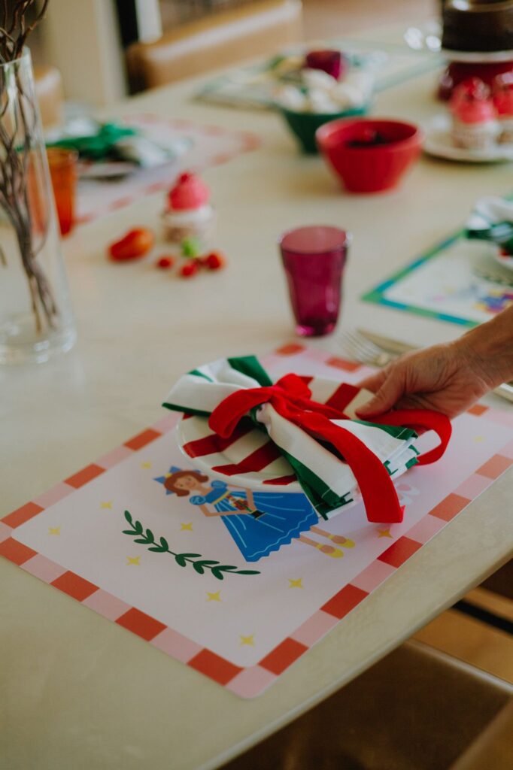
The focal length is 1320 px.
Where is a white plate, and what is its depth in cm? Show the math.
Location: (233, 456)
Endpoints: (177, 430), (301, 489)
Size in pixels = √((301 - 177)² + (489 - 430)²) = 137 px
True size ≈ 11.2 cm
Depth = focal length · true size / size in pixels = 1320 · 11.2 / 137 = 107.9 cm
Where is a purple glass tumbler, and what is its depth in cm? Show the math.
Location: (314, 276)
Endpoints: (314, 226), (315, 335)
Size in pixels = √((315 - 314)² + (335 - 226)²) = 109 px
True size ≈ 10.6 cm
Depth = focal length · true size / size in pixels = 1320 · 10.6 / 109 = 128.4 cm
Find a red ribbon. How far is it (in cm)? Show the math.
Location: (335, 435)
Endpoints: (229, 395), (430, 462)
Size in pixels = √((430 - 229)² + (462 - 395)²) = 212 px
True size ≈ 17.2 cm
Depth = focal length · true size / size in pixels = 1320 · 17.2 / 212 = 107.1 cm
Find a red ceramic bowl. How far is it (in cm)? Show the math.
Location: (369, 156)
Endpoints: (319, 149), (419, 153)
Size in pixels = √((419 - 319)² + (153 - 149)²) = 100 px
True size ≈ 12.0 cm
Depth = focal length · true size / size in pixels = 1320 · 12.0 / 100 = 158.4 cm
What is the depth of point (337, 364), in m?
1.243
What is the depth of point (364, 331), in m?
1.280
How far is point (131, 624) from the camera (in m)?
0.975
